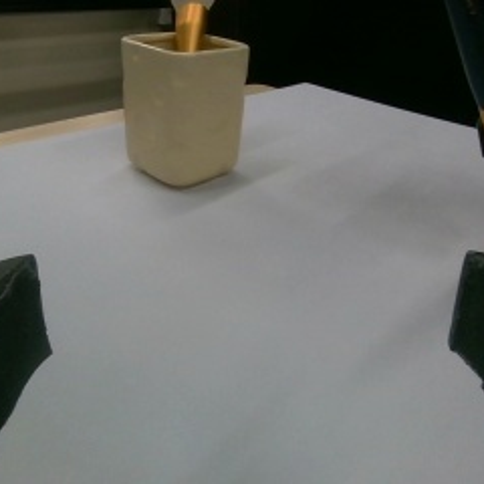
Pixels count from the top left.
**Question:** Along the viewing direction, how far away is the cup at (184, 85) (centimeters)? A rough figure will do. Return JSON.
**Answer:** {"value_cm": 32}

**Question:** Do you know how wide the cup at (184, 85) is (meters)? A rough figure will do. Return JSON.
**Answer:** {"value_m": 0.10}

